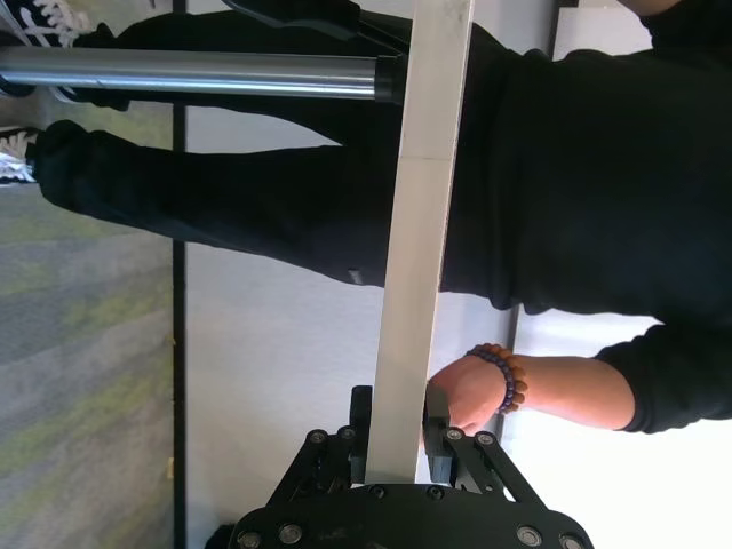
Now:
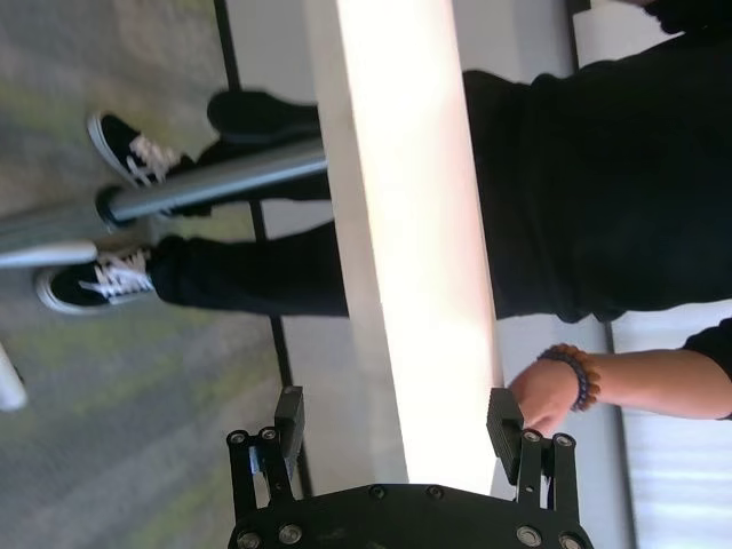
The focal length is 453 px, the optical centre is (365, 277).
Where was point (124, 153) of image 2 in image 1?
[17, 2]
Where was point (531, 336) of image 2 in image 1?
[441, 318]
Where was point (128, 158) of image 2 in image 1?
[23, 8]
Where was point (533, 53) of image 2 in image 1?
[512, 34]
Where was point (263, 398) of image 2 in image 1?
[148, 330]
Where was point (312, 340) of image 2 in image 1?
[216, 278]
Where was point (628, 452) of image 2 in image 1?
[501, 439]
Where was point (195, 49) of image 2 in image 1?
out of view
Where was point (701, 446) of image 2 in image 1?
[563, 442]
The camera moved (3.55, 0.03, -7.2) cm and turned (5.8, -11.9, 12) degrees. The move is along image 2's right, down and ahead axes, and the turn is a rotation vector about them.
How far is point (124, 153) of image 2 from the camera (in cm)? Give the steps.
In image 1: (17, 2)
Lens distortion: small
Corrected for the turn = (17, 2) rotated by (-5.8, 11.9, -12) degrees = (123, 146)
Disparity in y = 146 − 153 = -7 px, too small to triangulate
Depth ≈ 98.7 cm
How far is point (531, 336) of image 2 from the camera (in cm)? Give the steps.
In image 1: (441, 318)
Lens distortion: small
Corrected for the turn = (441, 318) rotated by (-5.8, 11.9, -12) degrees = (556, 340)
Disparity in x = 556 − 531 = 25 px
Pixels from centre = 556 − 365 = 191 px
Depth = (focal length × move right − pixels from centre × move ahead) / disparity = (453 × 3.55 − 191 × (-7.2)) / 25 = (1608.15 − (-1375.2)) / 25 = 2983.35 / 25 = 119.3 cm
